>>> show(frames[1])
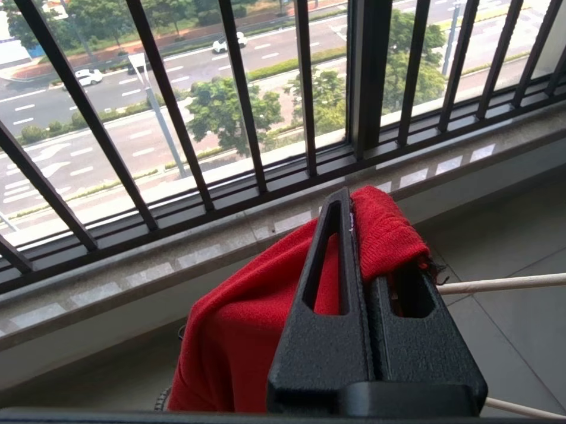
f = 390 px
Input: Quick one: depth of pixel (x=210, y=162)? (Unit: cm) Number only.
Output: 80.0
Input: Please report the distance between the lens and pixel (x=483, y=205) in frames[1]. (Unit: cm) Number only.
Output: 108.0
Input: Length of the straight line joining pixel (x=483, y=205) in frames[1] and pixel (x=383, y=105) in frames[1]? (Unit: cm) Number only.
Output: 47.2
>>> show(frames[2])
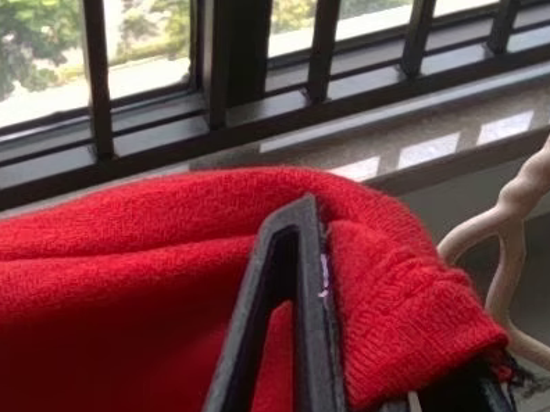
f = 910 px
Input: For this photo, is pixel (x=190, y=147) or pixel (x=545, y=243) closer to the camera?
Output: pixel (x=190, y=147)
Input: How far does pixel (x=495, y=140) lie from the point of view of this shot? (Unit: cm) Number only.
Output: 110.9
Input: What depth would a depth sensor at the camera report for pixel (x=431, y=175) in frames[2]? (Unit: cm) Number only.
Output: 109.7
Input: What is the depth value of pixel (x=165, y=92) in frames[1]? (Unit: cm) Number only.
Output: 63.4
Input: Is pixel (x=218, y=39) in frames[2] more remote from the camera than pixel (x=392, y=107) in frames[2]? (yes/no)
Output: no
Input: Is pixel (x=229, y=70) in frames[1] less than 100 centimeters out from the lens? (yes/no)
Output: yes
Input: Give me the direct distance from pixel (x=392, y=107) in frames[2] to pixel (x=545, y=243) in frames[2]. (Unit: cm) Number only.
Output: 39.0
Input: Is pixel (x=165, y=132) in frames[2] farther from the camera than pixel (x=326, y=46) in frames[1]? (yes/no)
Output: yes
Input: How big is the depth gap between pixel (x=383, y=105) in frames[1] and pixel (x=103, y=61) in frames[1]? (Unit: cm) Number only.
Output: 27.4
